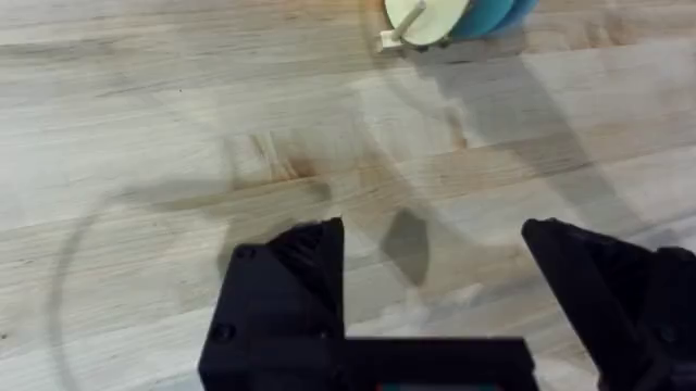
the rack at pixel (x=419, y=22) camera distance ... 13.4 inches.
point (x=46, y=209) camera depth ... 11.7 inches.
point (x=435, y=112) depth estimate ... 15.7 inches.
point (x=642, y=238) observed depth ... 18.5 inches.
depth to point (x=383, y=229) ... 14.8 inches.
